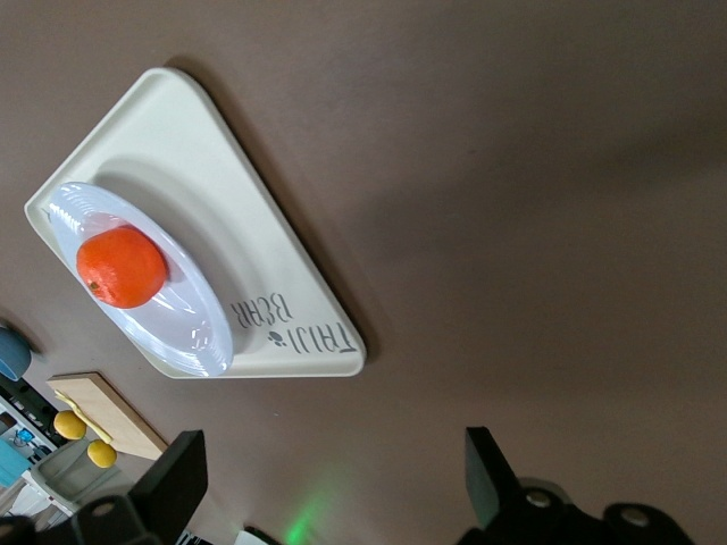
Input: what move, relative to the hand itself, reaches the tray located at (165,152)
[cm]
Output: left by 14.0 centimetres, up by 13.2 centimetres and forward by 18.5 centimetres
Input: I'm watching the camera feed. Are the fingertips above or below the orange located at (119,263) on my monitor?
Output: below
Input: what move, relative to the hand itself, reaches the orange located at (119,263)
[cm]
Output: left by 20.2 centimetres, up by 4.3 centimetres and forward by 22.6 centimetres
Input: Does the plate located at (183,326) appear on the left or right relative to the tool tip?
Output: left
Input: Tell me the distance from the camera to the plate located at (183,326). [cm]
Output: 46.8 centimetres
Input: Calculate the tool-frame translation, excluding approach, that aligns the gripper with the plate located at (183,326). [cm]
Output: left by 18.1 centimetres and down by 3.1 centimetres
